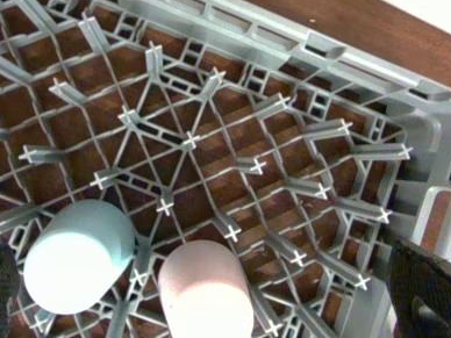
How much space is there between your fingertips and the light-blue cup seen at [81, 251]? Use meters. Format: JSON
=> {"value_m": 0.181}
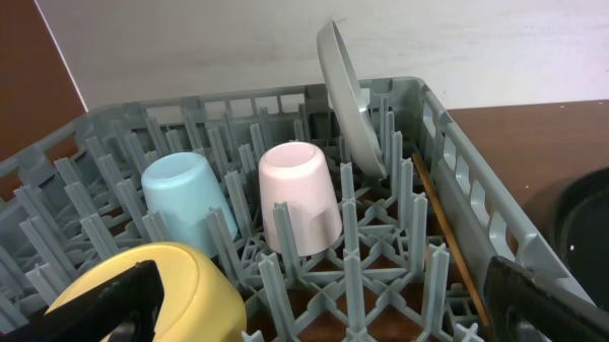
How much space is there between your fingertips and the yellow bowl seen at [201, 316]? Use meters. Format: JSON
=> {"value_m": 0.127}
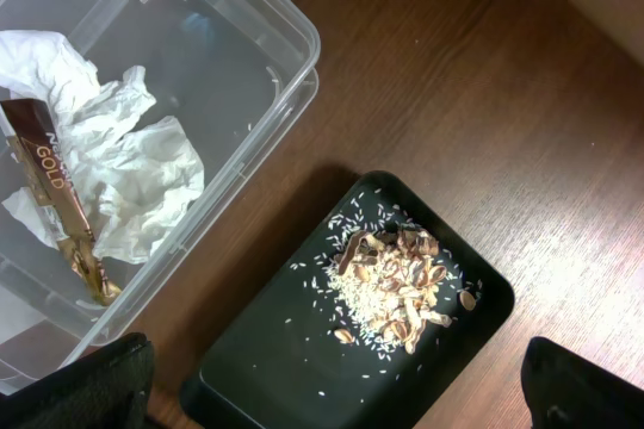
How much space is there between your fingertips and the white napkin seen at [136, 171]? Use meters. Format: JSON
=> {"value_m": 0.293}
